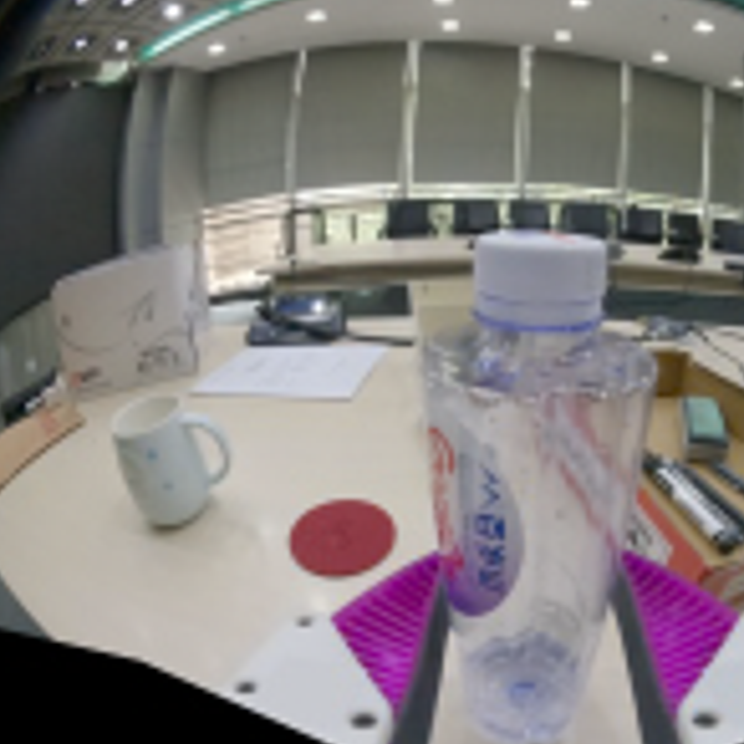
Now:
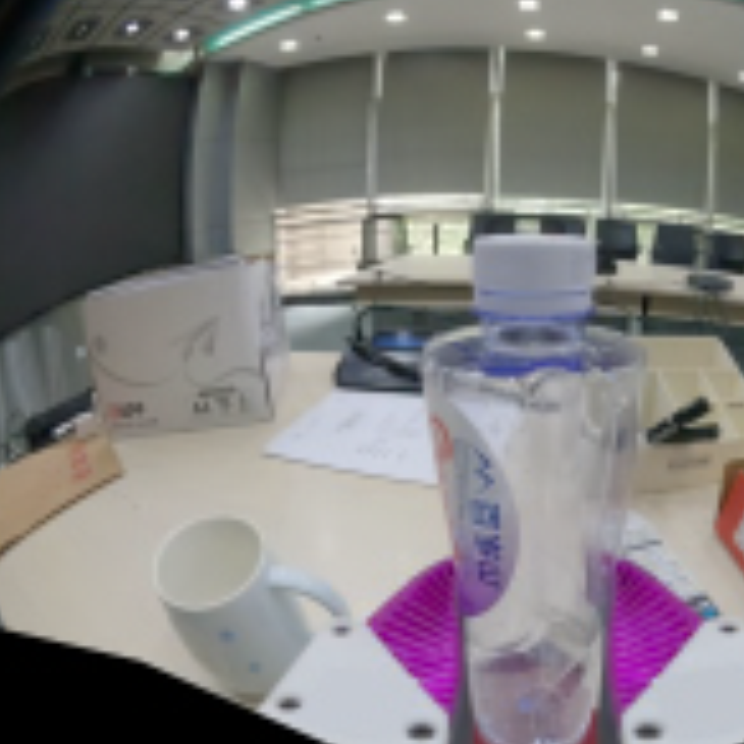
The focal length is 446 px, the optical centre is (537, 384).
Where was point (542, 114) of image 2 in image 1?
[456, 102]
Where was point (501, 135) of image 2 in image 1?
[416, 124]
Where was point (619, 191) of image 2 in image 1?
[531, 173]
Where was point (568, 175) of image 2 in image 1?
[481, 161]
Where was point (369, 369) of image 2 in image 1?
[274, 329]
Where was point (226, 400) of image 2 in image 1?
[162, 357]
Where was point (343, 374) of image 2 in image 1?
[254, 336]
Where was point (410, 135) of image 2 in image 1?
[328, 129]
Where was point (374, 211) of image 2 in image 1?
[294, 206]
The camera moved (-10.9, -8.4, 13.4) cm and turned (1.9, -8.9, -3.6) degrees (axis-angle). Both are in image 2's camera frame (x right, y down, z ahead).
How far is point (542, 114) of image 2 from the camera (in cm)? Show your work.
Match in image 1: (456, 102)
Lens distortion: too large to triangulate
Estimated depth ≈ 446.1 cm
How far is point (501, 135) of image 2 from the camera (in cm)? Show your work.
Match in image 1: (416, 124)
Lens distortion: too large to triangulate
Estimated depth ≈ 451.1 cm
